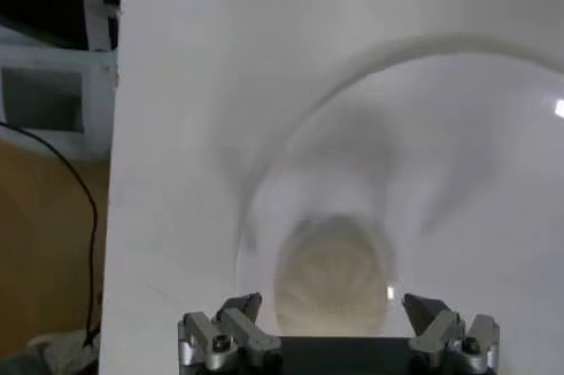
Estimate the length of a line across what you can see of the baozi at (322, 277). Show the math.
True span: about 8.3 cm
Edges: (275, 277), (386, 277)
Apparent span = 386 - 275 = 111 px
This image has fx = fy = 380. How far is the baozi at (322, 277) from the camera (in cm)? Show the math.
Depth = focal length * true span / apparent span = 380 * 8.3 / 111 = 28.4 cm
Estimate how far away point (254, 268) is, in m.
0.273
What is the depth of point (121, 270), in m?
0.286
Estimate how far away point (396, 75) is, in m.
0.260
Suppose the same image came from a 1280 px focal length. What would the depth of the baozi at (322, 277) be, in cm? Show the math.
Depth = focal length * true span / apparent span = 1280 * 8.3 / 111 = 95.7 cm
